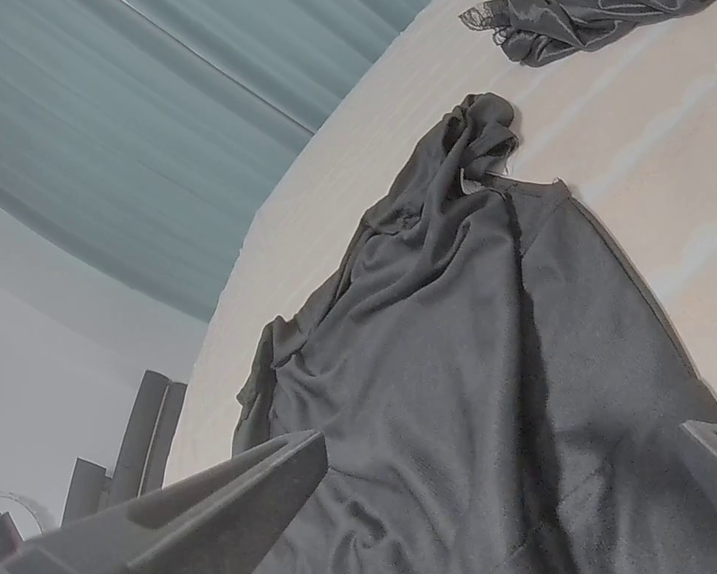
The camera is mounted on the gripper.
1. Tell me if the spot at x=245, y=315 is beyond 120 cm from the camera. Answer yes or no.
no
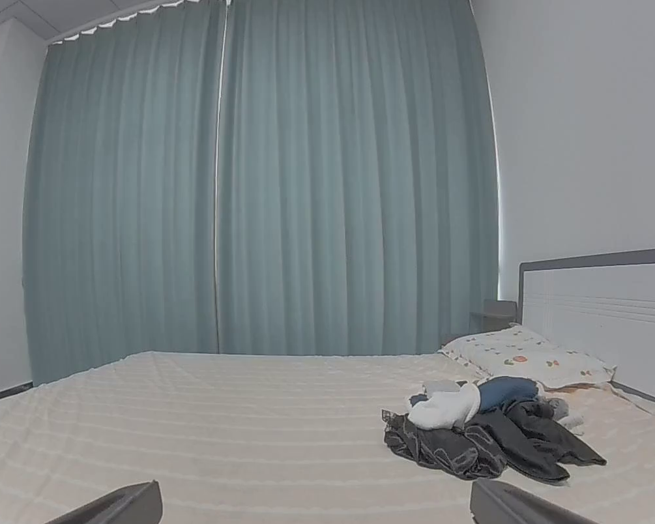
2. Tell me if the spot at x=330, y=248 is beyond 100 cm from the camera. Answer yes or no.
yes
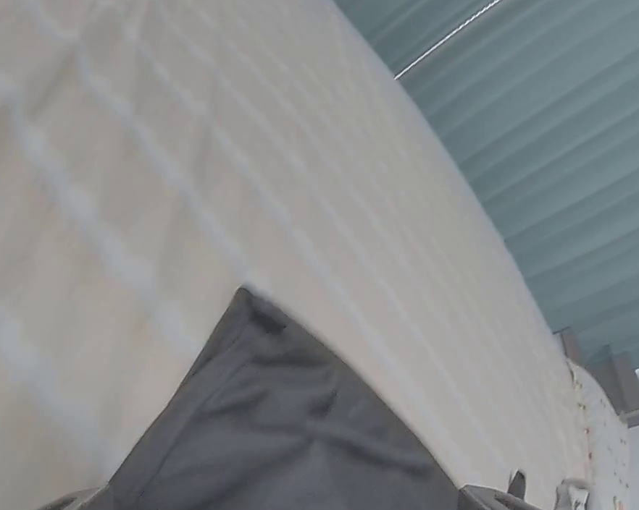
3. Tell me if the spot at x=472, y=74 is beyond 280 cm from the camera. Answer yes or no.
no
